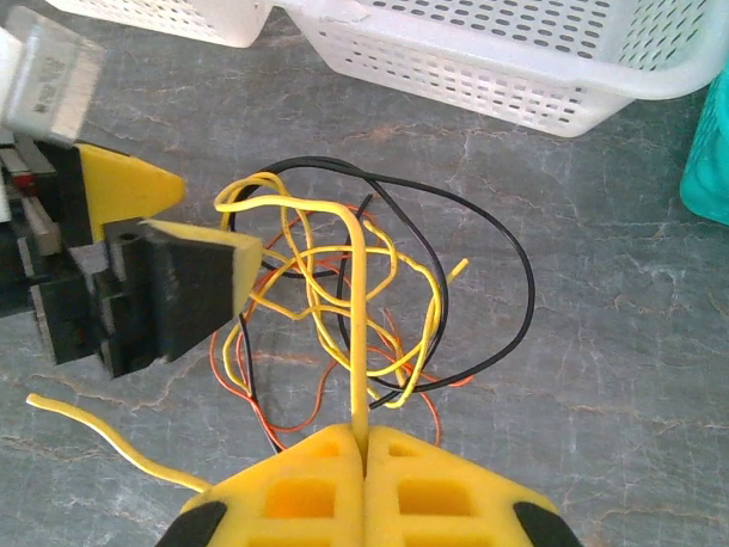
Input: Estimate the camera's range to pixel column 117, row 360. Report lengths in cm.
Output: 19.0
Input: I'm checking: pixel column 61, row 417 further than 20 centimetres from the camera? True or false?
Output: true
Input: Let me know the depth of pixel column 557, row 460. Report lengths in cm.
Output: 26.3
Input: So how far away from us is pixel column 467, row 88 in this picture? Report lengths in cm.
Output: 28.8
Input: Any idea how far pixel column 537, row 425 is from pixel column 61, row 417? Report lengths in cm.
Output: 29.9
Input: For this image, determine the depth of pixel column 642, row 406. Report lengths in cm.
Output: 26.6
